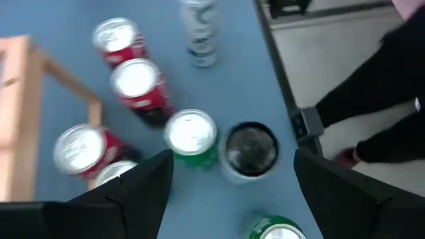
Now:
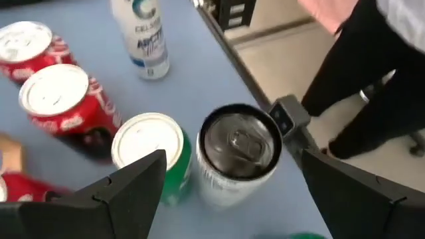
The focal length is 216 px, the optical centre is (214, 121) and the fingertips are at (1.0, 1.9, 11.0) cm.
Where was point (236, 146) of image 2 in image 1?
[247, 151]
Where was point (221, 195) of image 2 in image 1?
[231, 178]
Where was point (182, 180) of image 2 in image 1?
[208, 159]
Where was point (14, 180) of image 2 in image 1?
[109, 135]
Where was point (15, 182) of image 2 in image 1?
[109, 136]
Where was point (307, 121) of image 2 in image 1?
[319, 133]
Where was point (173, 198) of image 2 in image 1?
[199, 167]
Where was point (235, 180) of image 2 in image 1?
[241, 173]
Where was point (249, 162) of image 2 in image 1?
[252, 164]
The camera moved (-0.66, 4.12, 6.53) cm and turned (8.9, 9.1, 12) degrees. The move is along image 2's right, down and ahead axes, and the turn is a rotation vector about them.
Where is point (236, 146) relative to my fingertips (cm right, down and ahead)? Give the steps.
Same point in image 1: (247, 151)
Lens distortion: small
Corrected for the turn = (247, 151) rotated by (-8.9, -9.1, -12) degrees = (222, 181)
Shift in y = 181 - 146 = 35 px
Pixels from centre = 181 - 121 = 60 px
Depth = (focal length × move down - pixels from centre × move ahead) / shift = (216 × 4.12 - 60 × 6.53) / 35 = (889.92 - 391.8) / 35 = 498.12 / 35 = 14.2 cm
Right of the camera = (x - centre x) × depth / focal length = (236 - 214) × 14.2 / 216 = 1.4 cm
Down from the camera = (y - centre y) × depth / focal length = (146 - 121) × 14.2 / 216 = 1.6 cm
From the fingertips = (right, down, depth) - fingertips = (1.4, 1.6, 14.2) - (1.0, 1.9, 11.0) = (0.4, -0.3, 3.2) cm
Would closing now pinch that exact spot? no
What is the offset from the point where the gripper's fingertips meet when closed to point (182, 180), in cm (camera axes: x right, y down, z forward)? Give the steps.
Same point in image 1: (208, 159)
Lens distortion: small
Corrected for the turn = (208, 159) rotated by (-8.9, -9.1, -12) degrees = (185, 200)
Shift in y = 200 - 180 = 20 px
Pixels from centre = 200 - 121 = 79 px
Depth = (focal length × move down - pixels from centre × move ahead) / shift = (216 × 4.12 - 79 × 6.53) / 20 = (889.92 - 515.87) / 20 = 374.05 / 20 = 18.7 cm
Right of the camera = (x - centre x) × depth / focal length = (182 - 214) × 18.7 / 216 = -2.8 cm
Down from the camera = (y - centre y) × depth / focal length = (180 - 121) × 18.7 / 216 = 5.1 cm
From the fingertips = (right, down, depth) - fingertips = (-2.8, 5.1, 18.7) - (1.0, 1.9, 11.0) = (-3.8, 3.2, 7.7) cm
Would closing now pinch that exact spot? no
